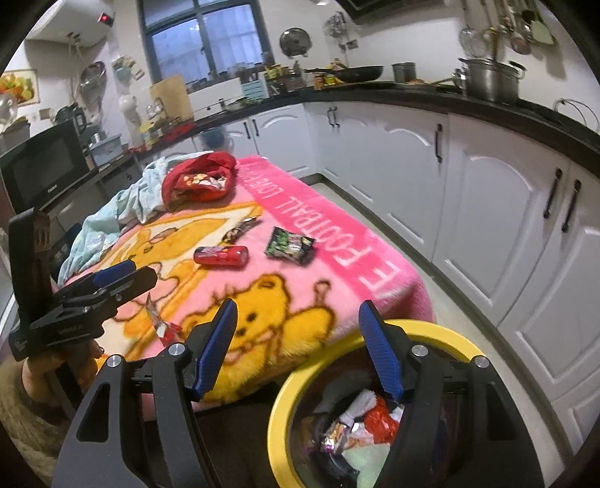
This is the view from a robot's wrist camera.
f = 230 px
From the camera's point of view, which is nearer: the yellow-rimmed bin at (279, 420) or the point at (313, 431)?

yellow-rimmed bin at (279, 420)

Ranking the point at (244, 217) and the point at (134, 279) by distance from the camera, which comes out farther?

point at (244, 217)

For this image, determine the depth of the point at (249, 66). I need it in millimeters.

1610

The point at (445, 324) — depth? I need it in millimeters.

704

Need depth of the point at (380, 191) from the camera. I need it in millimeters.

1041

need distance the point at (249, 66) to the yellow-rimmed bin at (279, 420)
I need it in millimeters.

2363

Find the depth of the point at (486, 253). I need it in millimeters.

526

